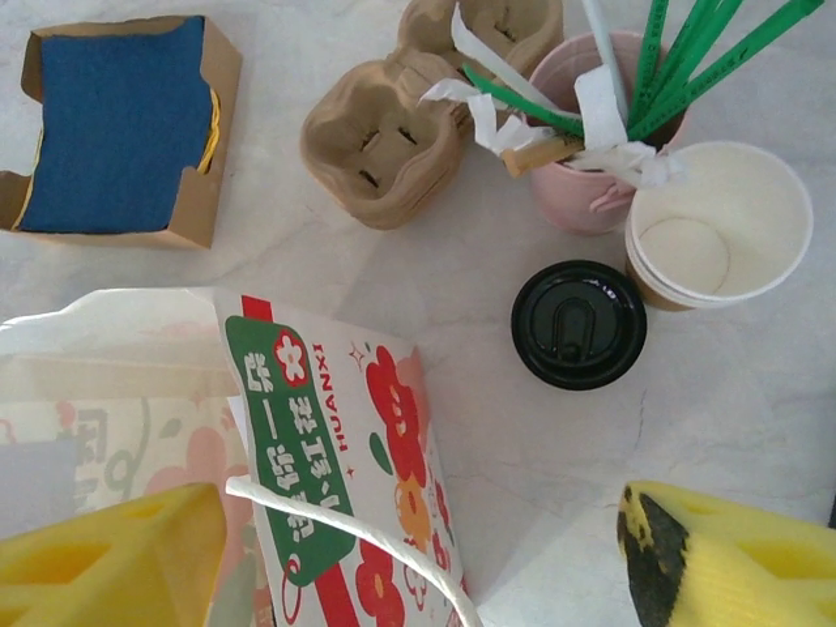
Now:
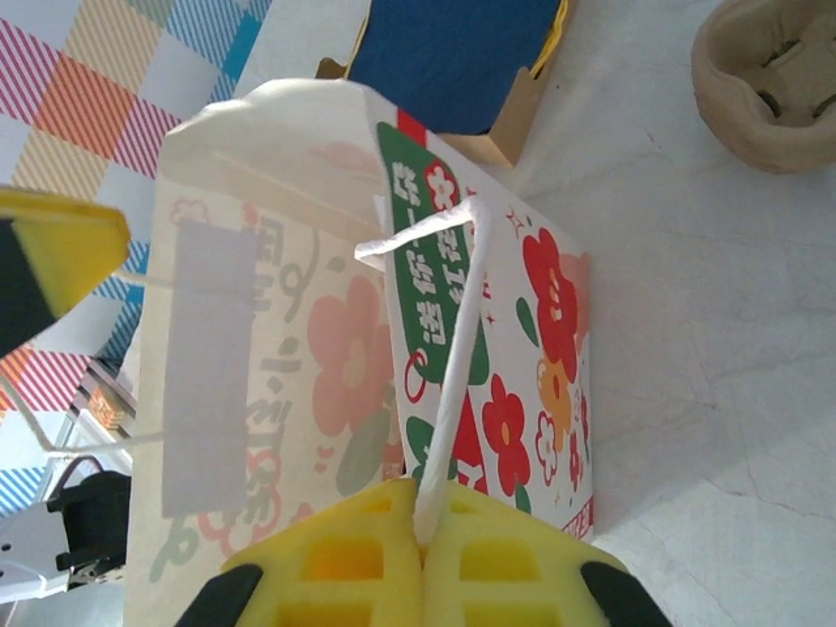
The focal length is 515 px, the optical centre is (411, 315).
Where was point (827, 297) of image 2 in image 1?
[447, 311]
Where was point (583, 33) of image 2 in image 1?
[243, 128]
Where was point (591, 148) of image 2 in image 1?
[267, 223]
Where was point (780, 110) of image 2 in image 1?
[377, 182]
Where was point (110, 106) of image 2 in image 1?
out of view
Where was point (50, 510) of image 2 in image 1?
out of view
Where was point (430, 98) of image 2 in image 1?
[116, 200]
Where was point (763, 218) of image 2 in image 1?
[397, 260]
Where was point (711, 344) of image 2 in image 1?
hidden
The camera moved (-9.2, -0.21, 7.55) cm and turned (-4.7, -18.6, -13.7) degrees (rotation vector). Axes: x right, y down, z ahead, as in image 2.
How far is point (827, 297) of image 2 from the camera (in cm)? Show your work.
In image 1: (447, 311)
Lens distortion: small
Corrected for the turn = (447, 311) rotated by (4.7, 18.6, 13.7) degrees = (629, 297)
Parallax in x = 629 - 827 = -198 px
Pixels from centre = 629 - 411 = 218 px
Depth = (focal length × move right - pixels from centre × move ahead) / parallax = (515 × (-9.2) - 218 × 7.55) / (-198) = (-4738 - 1645.9) / (-198) = -6383.9 / (-198) = 32.2 cm
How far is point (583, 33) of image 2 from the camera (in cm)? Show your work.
In image 1: (243, 128)
Lens distortion: small
Corrected for the turn = (243, 128) rotated by (4.7, 18.6, 13.7) degrees = (465, 72)
Parallax in x = 465 - 583 = -118 px
Pixels from centre = 465 - 411 = 54 px
Depth = (focal length × move right - pixels from centre × move ahead) / parallax = (515 × (-9.2) - 54 × 7.55) / (-118) = (-4738 - 407.7) / (-118) = -5145.7 / (-118) = 43.6 cm
